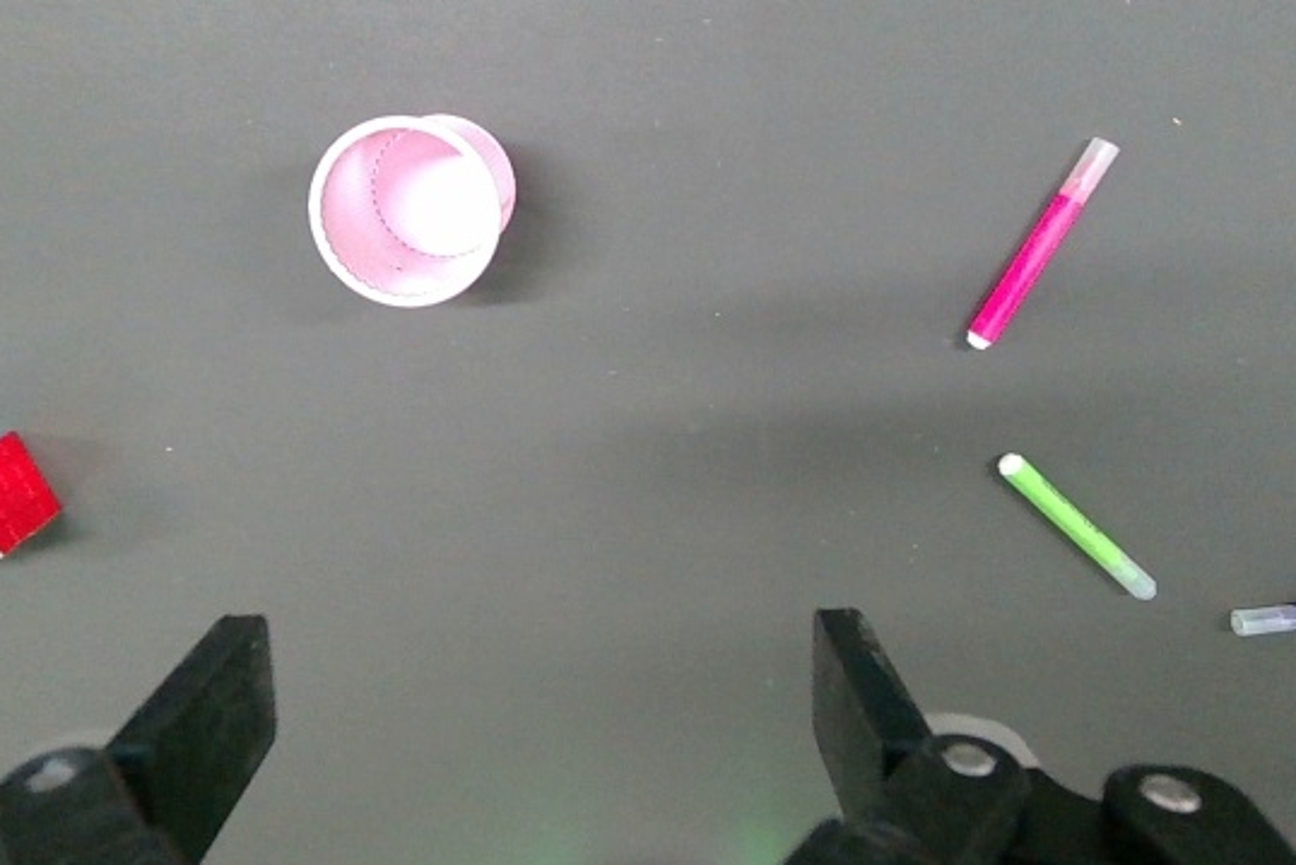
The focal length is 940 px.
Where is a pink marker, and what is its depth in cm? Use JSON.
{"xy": [1061, 215], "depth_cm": 52.0}
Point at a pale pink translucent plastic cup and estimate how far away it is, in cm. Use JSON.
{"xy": [413, 196], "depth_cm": 52.9}
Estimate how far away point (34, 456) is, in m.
0.58
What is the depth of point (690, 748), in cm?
62.6
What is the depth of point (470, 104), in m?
0.52
